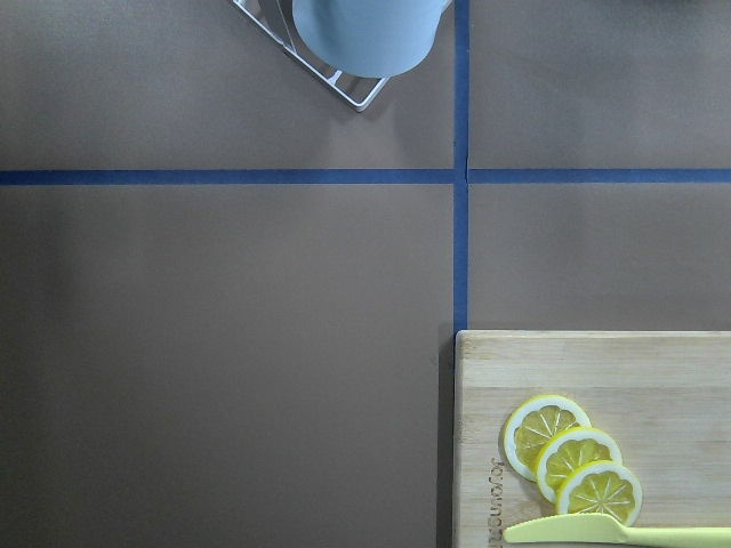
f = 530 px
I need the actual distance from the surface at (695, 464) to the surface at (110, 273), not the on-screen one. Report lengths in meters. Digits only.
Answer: 0.418
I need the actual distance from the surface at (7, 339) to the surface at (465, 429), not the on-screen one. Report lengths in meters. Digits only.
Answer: 0.319
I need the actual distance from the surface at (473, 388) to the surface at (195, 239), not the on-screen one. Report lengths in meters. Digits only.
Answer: 0.213
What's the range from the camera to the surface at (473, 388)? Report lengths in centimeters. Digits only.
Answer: 35.4
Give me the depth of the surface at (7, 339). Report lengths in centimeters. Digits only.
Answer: 36.5
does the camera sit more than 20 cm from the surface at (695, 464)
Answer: yes
